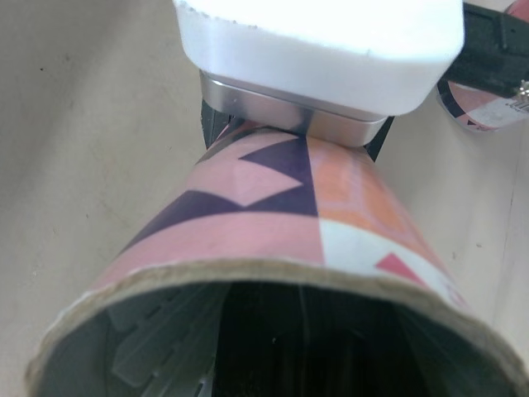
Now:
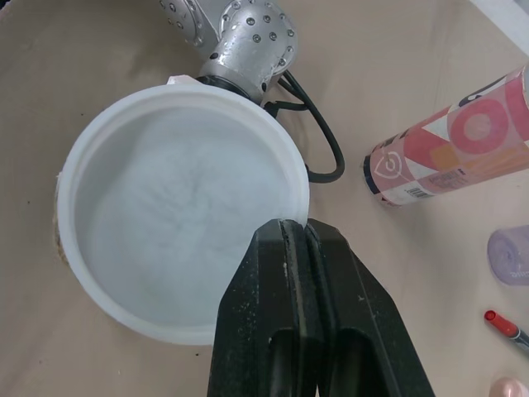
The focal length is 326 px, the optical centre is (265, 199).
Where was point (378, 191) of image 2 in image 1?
[462, 112]
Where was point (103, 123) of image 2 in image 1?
moved
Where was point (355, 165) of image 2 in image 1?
hidden
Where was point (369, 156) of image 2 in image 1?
hidden
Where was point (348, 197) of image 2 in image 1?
[417, 127]
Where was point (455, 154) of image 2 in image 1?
out of view
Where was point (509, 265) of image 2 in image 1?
out of view
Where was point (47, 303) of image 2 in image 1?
[36, 318]
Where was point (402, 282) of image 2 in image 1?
[504, 235]
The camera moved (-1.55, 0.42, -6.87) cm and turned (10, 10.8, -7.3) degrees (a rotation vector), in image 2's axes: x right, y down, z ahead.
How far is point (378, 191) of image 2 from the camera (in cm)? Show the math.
Match in image 1: (462, 112)
Lens distortion: small
With the camera's turn undone = (462, 112) rotated by (-10, -10.8, 7.3) degrees = (387, 195)
Shift in x = 387 − 378 = 9 px, too small to triangulate
Depth ≈ 30.8 cm
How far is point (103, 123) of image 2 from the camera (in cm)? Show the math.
Match in image 1: it moved, so can't triangulate
Depth ≈ 9.2 cm
